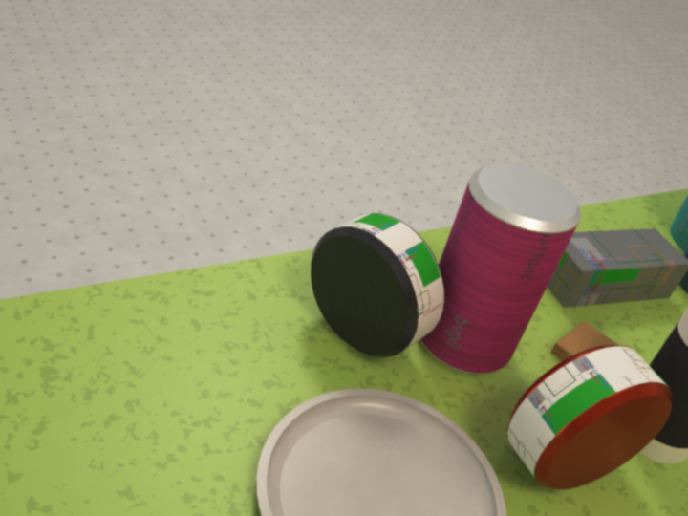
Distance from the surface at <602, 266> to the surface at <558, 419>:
19.8 centimetres
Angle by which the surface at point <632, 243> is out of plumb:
90 deg
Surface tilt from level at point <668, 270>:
89 deg
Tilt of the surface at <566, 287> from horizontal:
90 deg
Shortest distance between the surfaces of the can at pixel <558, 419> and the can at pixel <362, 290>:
6.8 centimetres
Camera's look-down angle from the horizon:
37 deg
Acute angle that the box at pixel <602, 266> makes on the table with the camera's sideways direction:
19 deg
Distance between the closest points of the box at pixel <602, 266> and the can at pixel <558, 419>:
11.2 centimetres
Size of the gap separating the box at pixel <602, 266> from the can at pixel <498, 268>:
6.6 centimetres
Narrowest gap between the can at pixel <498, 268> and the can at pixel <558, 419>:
5.2 centimetres
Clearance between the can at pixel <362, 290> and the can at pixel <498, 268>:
0.4 centimetres
